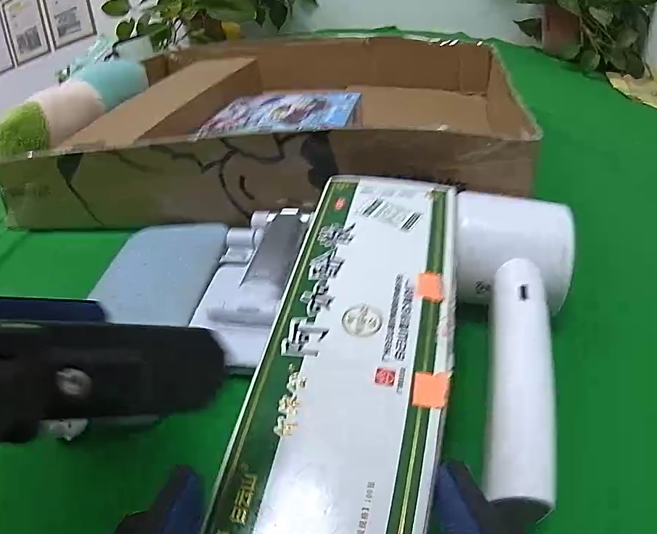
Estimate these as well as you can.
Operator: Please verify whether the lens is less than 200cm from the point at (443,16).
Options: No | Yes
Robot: Yes
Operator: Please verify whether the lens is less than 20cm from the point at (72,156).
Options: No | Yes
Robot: No
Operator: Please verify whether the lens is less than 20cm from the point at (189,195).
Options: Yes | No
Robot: No
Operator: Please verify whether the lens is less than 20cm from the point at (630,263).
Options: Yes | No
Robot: No
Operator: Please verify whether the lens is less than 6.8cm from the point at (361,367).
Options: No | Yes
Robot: No
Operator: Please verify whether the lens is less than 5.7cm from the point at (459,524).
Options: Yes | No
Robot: No
